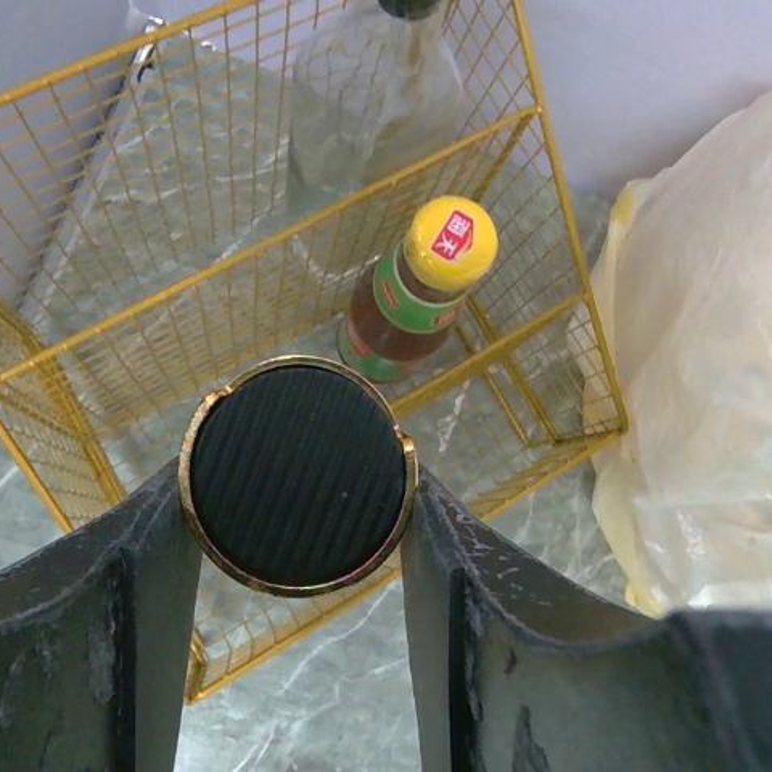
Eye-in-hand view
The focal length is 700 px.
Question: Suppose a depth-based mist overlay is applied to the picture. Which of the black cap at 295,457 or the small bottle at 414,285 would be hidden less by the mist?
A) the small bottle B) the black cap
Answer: B

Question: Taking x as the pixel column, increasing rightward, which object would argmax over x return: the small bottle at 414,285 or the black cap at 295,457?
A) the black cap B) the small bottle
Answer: B

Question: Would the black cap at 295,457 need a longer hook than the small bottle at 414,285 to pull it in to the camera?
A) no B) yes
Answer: A

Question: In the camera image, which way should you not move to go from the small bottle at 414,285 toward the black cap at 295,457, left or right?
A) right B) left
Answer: A

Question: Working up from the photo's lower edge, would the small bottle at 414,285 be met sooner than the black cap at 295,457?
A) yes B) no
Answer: B

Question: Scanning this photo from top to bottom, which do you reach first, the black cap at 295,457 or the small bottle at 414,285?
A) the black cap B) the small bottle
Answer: B

